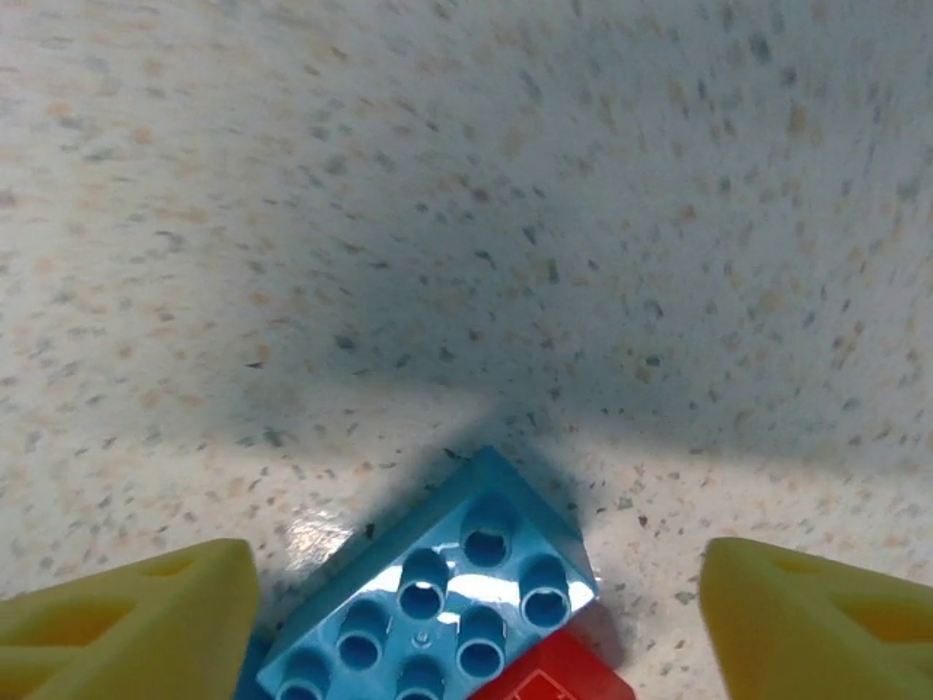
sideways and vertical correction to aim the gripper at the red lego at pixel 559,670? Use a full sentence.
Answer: In its own frame, the gripper should go toward the red lego at pixel 559,670 by 2 cm right and 3 cm down.
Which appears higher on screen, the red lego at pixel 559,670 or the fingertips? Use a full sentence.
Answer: In the shot, the fingertips appear higher than the red lego at pixel 559,670.
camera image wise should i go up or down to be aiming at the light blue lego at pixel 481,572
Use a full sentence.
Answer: To face the light blue lego at pixel 481,572 head-on, the arm should shift in its camera frame down.
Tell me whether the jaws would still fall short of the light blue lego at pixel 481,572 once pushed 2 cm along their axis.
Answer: No.
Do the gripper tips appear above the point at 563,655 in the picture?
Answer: Yes.
